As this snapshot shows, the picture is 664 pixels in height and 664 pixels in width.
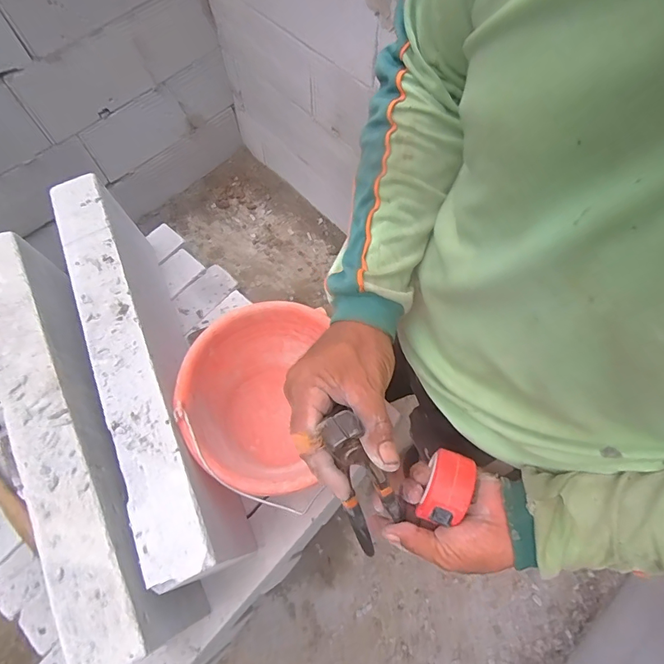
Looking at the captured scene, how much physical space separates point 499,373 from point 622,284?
14.3 centimetres

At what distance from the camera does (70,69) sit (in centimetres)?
112.1

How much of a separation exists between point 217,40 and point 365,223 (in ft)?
4.512

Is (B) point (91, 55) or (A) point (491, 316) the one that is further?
(B) point (91, 55)

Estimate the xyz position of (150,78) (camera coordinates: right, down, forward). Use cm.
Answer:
(-54.0, -75.3, 127.8)

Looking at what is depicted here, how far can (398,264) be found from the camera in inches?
13.91

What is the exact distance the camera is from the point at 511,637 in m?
1.022

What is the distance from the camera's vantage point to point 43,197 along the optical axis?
126.8cm

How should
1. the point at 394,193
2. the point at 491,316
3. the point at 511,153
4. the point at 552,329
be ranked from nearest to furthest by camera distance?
the point at 511,153, the point at 552,329, the point at 491,316, the point at 394,193

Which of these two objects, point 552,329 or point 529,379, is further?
point 529,379

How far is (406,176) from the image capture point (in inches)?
14.00

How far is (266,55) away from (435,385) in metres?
1.184

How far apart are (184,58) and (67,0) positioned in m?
0.372

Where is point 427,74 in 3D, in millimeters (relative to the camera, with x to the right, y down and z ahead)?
(75, -203, 339)

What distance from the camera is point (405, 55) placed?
1.109ft

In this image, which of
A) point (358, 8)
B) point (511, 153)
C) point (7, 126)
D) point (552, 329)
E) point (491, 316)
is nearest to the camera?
point (511, 153)

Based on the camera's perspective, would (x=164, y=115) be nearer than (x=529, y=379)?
No

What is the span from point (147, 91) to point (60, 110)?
0.802 ft

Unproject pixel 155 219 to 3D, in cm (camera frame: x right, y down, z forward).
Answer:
(-64.7, -41.3, 157.6)

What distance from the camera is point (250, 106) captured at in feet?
4.768

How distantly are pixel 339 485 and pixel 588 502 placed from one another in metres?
0.207

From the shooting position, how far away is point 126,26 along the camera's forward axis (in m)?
1.140

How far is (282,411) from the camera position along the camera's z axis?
682mm
